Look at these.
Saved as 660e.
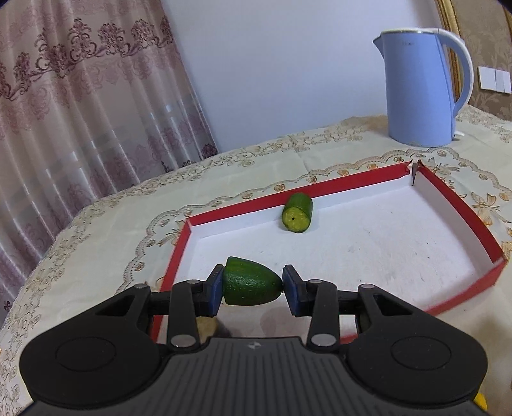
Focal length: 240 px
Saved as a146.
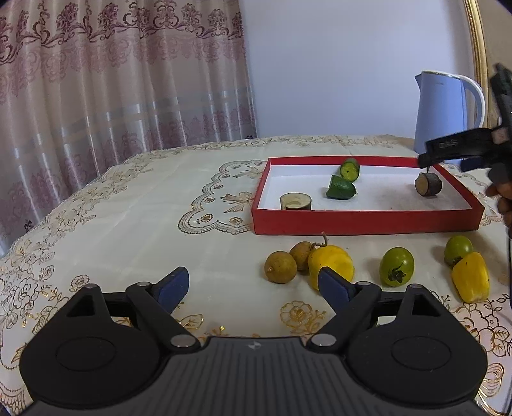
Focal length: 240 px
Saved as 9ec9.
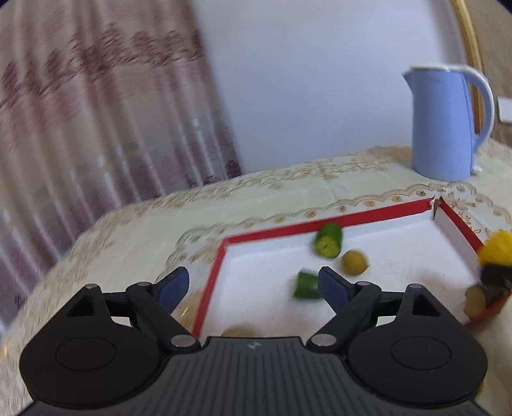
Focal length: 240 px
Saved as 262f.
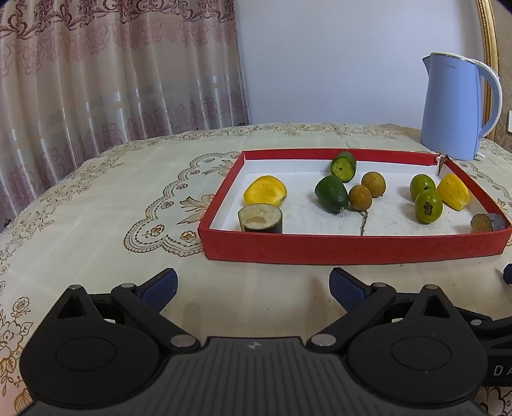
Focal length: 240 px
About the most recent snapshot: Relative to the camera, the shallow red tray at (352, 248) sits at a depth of 16.7 centimeters.
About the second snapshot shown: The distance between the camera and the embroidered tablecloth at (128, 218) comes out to 34.9 centimeters.
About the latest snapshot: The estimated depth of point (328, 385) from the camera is 4.2 centimeters.
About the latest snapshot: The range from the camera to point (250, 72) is 117.6 centimeters.
